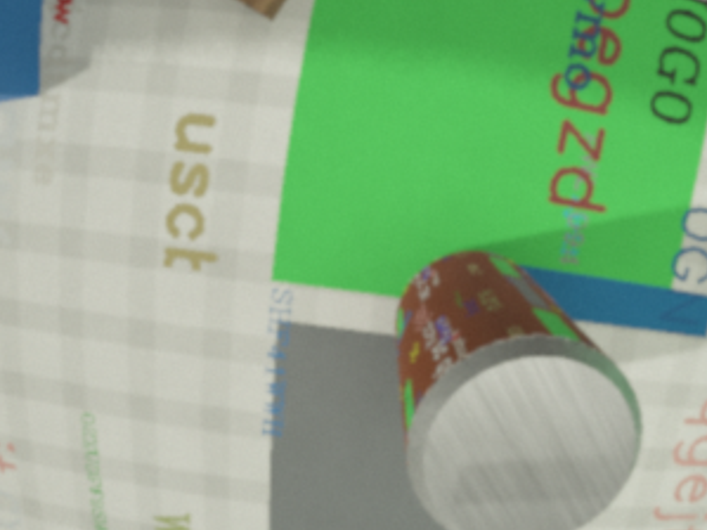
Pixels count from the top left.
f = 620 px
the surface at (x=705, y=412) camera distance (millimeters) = 276
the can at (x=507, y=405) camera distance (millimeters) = 149
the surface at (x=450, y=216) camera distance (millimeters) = 261
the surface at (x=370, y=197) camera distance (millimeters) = 261
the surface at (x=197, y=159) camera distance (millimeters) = 261
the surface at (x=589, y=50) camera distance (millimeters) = 243
